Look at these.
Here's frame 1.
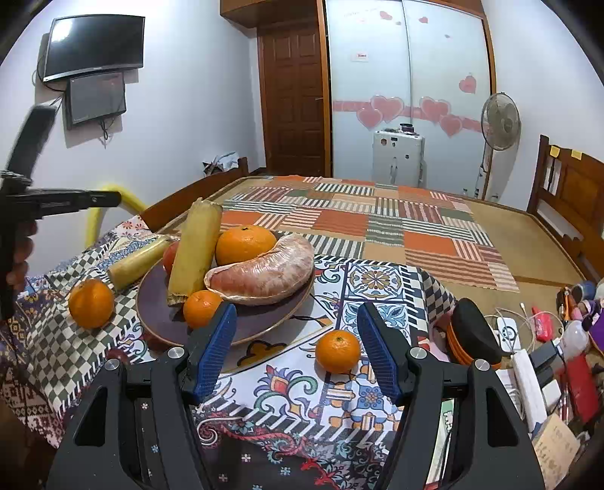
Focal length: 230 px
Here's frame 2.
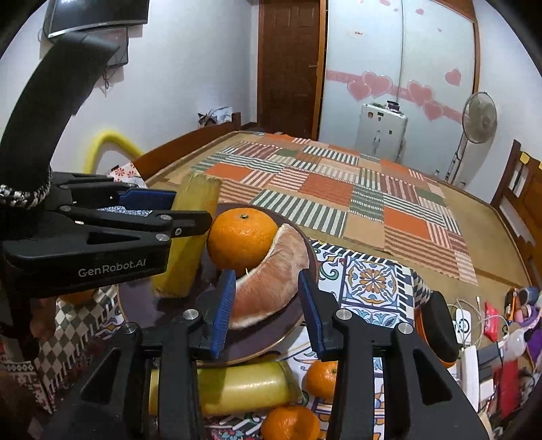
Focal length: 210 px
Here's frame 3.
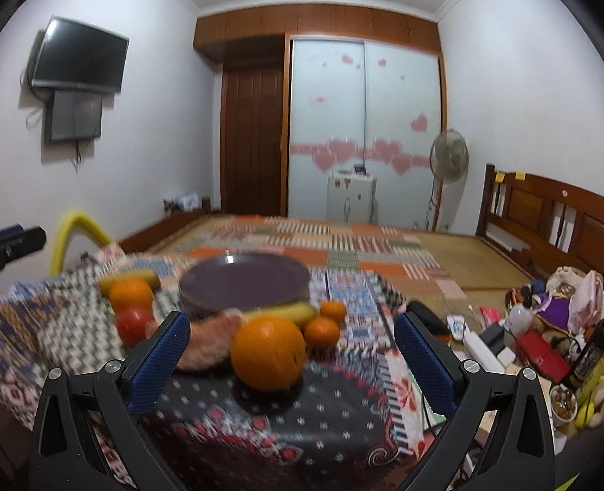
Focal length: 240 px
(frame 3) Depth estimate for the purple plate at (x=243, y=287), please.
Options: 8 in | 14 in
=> 14 in
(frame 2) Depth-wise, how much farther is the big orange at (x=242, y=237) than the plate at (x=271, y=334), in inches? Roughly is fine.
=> 1 in.
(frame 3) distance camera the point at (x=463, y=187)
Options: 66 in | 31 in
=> 66 in
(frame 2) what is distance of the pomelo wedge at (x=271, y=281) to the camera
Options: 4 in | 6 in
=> 6 in
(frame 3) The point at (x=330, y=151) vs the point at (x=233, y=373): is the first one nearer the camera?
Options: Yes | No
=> No
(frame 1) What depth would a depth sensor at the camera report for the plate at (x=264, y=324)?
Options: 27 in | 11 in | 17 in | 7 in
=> 7 in
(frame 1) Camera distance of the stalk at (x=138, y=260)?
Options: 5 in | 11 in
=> 11 in
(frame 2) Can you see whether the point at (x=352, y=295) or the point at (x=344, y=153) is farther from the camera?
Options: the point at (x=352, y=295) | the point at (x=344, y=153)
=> the point at (x=344, y=153)
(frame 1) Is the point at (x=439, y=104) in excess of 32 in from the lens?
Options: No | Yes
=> Yes
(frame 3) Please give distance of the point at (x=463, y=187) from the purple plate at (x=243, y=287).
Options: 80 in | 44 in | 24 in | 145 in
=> 80 in
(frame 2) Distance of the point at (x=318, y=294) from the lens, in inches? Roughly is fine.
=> 4 in.
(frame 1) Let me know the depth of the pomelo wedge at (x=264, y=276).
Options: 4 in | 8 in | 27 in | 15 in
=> 8 in
